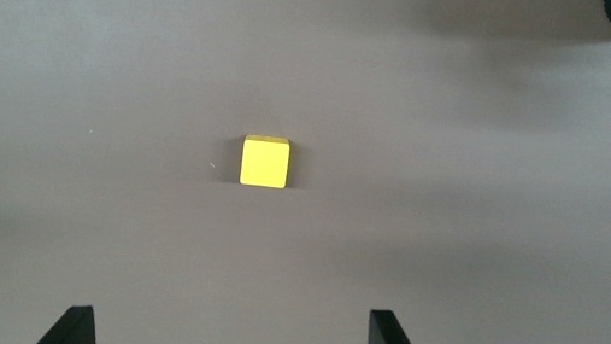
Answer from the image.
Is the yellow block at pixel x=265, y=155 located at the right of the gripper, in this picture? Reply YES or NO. YES.
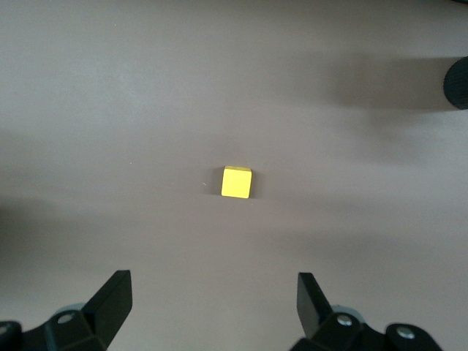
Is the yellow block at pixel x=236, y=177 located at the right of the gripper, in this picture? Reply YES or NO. YES.
